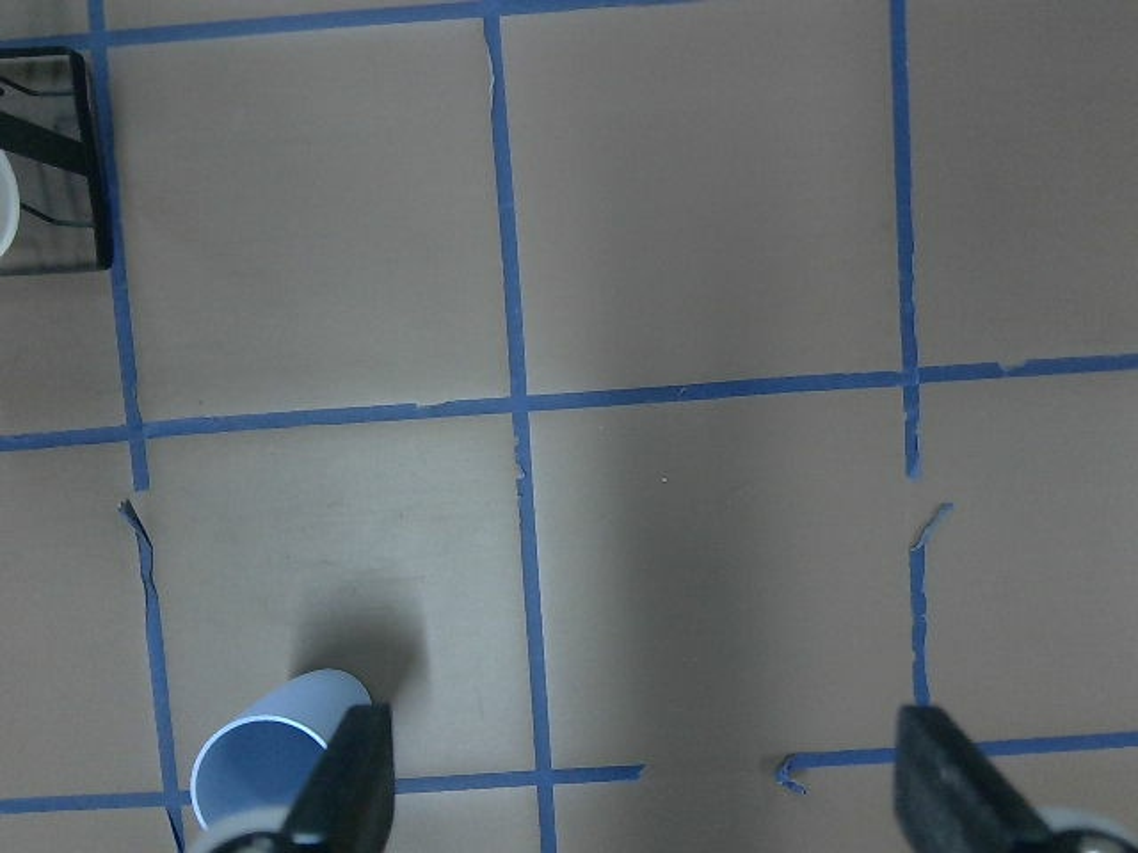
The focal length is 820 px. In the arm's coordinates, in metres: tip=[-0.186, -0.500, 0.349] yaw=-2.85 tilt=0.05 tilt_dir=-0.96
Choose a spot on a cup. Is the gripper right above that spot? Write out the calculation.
Cup: at (255, 765)
Spot straight below the gripper: (603, 487)
Gap right in the picture ≈ -0.202 m
Gap up in the picture ≈ -0.151 m
Picture right, in the arm's axes = (cos(yaw), sin(yaw)) = (cos(-2.85), sin(-2.85)) = (-0.958, -0.287)
Picture up, in the arm's axes = (-sin(yaw), cos(yaw)) = (0.287, -0.958)
Move = gap right · picture right + gap up · picture up = -0.202 · (-0.958, -0.287) + (-0.151) · (0.287, -0.958) = (0.150, 0.203) m
Goal = tip + move = (-0.186, -0.500) + (0.150, 0.203) = (-0.036, -0.297) m
Distance to move = √(0.150² + 0.203²) = 0.252 m
Lined up (within 0.02 m)? 0.252 ≥ 0.02, so no
